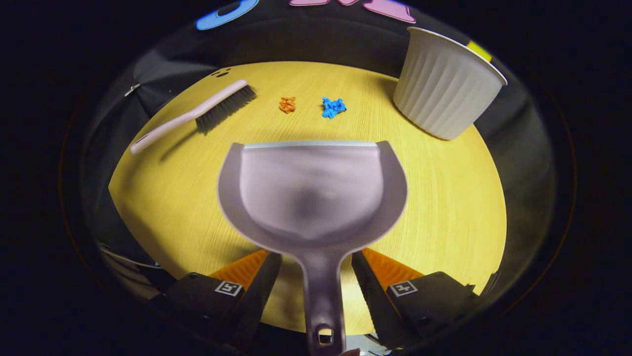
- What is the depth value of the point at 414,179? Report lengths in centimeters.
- Approx. 18.6 centimeters.
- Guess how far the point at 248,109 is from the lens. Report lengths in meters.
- Approx. 0.257 meters.
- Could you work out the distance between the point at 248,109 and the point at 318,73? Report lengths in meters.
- Approx. 0.253 meters.
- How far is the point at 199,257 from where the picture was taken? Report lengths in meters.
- Approx. 0.128 meters.
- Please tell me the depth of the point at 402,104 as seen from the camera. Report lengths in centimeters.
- Approx. 24.0 centimeters.
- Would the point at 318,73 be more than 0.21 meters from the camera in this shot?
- Yes.
